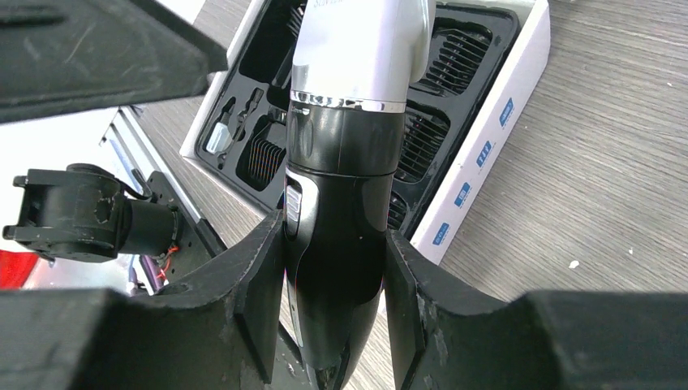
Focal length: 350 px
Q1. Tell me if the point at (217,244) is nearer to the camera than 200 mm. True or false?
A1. false

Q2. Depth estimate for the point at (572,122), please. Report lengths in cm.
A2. The depth is 23.0 cm.

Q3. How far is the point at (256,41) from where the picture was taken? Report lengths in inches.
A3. Depth: 13.9 in.

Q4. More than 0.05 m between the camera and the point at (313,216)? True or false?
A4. true

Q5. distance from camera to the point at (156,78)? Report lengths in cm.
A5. 9.8 cm from the camera.

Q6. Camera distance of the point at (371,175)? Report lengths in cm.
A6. Depth: 11.2 cm.

